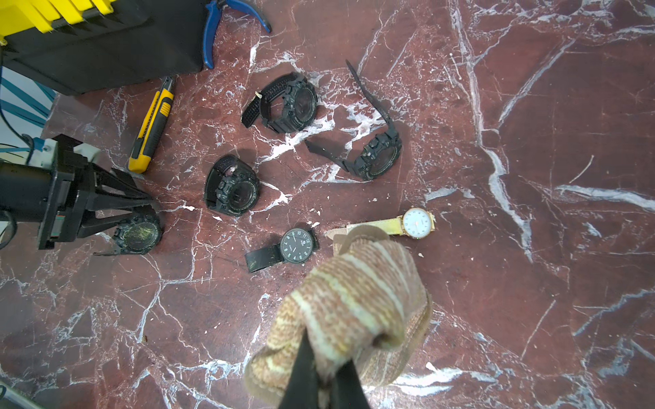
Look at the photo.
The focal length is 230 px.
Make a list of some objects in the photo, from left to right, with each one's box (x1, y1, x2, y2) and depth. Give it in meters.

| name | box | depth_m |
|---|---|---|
| black yellow toolbox | [0, 0, 207, 95] | 0.335 |
| yellow utility knife | [128, 76, 174, 173] | 0.363 |
| gold wristwatch | [326, 208, 436, 239] | 0.246 |

